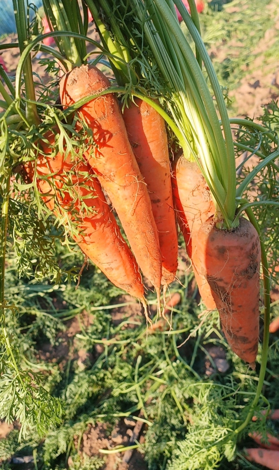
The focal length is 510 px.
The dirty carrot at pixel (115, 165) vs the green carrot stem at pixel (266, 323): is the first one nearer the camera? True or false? True.
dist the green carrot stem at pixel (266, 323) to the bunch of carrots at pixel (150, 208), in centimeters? Looks like 14.3 centimeters.
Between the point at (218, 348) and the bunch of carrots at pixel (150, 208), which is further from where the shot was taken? That would be the point at (218, 348).
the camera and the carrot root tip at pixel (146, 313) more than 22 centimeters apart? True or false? True.
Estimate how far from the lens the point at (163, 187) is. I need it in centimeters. Approximately 41.4 centimeters.
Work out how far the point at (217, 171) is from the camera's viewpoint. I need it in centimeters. That's 38.3 centimeters.
